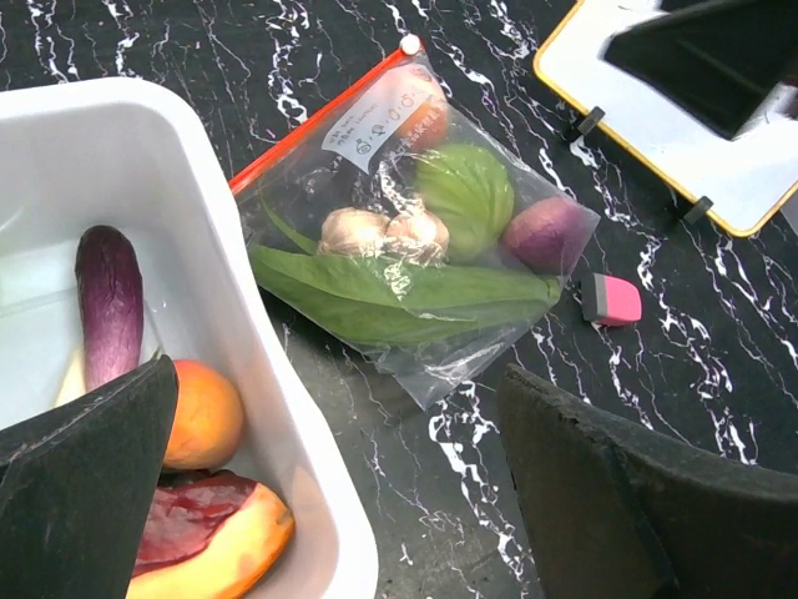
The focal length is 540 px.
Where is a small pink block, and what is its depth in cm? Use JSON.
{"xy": [609, 293], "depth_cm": 49.7}
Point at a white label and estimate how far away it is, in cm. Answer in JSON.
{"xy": [403, 87], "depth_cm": 41.3}
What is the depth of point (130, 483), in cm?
11.8
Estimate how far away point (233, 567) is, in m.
0.285
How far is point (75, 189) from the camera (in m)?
0.351
